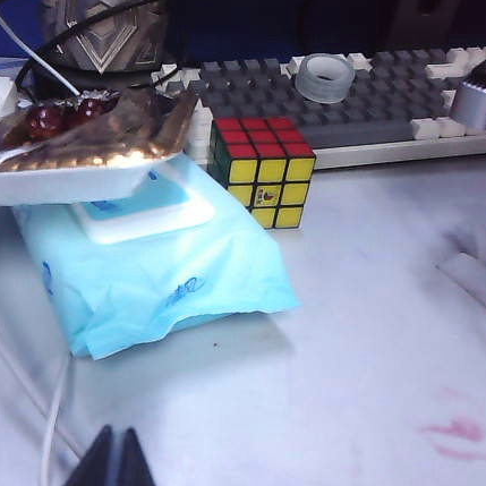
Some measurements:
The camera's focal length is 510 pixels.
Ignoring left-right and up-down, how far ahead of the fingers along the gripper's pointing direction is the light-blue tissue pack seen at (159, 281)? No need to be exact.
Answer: ~14 centimeters
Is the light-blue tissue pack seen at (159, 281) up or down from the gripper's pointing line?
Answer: down
